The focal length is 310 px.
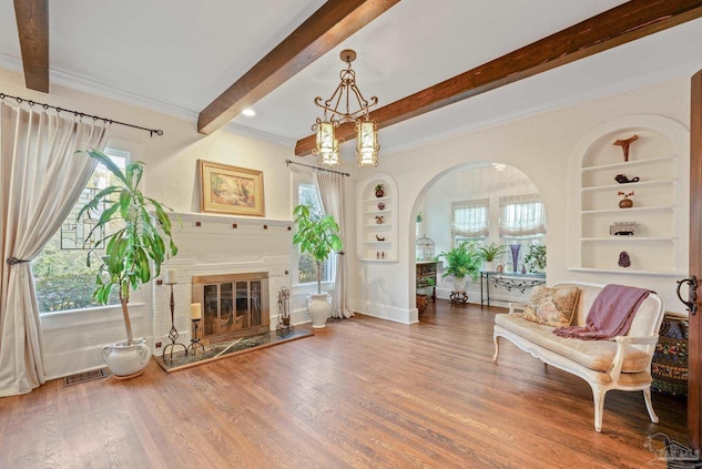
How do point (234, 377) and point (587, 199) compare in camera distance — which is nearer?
point (234, 377)

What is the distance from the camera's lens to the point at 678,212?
3.04 meters

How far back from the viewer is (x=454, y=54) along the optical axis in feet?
9.11

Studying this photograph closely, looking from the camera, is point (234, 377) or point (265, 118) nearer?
point (234, 377)

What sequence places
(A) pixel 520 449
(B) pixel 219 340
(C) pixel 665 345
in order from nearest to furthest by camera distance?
1. (A) pixel 520 449
2. (C) pixel 665 345
3. (B) pixel 219 340

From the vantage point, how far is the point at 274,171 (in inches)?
193

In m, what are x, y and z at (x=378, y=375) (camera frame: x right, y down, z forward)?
(0.28, 1.42, 3.13)

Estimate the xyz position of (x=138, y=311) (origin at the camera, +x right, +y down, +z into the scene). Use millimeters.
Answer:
(-2472, 887, 3610)

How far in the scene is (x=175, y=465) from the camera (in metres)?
1.87

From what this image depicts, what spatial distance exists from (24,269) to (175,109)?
2290 millimetres

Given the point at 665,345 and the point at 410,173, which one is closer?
the point at 665,345

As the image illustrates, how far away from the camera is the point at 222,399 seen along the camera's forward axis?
2649 mm

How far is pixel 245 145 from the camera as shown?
4600 mm

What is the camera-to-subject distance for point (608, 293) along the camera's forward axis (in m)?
2.88

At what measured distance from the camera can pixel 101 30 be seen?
2.47 m

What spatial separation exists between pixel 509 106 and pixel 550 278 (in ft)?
7.17

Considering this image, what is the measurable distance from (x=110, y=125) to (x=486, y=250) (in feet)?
21.9

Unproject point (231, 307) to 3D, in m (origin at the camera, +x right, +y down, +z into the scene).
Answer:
(-1.66, 1.01, 4.31)

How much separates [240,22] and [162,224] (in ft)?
7.17

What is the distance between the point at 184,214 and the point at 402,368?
10.3ft

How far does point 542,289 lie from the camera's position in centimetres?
341

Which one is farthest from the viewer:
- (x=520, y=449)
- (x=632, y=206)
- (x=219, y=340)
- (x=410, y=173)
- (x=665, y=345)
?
(x=410, y=173)

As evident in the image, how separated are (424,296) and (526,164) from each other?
291 cm
